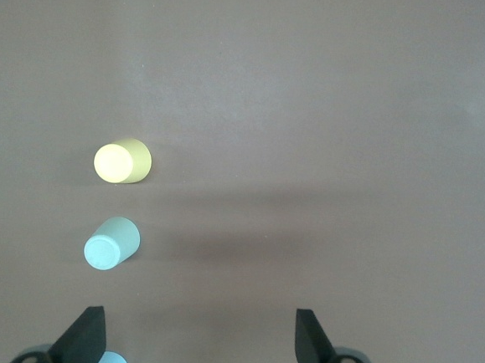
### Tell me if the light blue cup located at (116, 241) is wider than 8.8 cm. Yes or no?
no

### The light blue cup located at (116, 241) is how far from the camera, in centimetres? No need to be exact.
48 cm

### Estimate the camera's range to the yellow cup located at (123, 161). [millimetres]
466 mm

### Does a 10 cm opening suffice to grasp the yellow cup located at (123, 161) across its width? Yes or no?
yes

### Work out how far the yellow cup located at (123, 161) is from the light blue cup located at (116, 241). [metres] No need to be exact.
0.12 m

